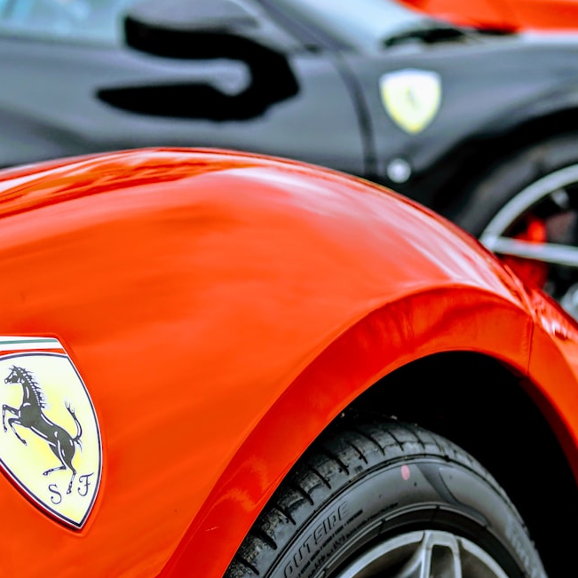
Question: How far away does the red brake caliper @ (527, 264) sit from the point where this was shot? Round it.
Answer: 292 cm or so.

